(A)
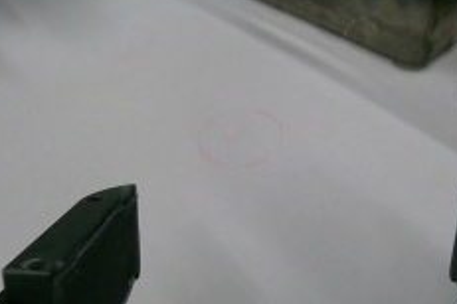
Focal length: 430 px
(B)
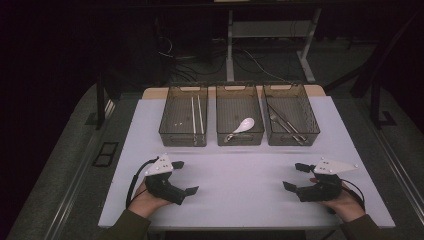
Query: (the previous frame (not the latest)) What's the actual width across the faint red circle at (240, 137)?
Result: 3.7 centimeters
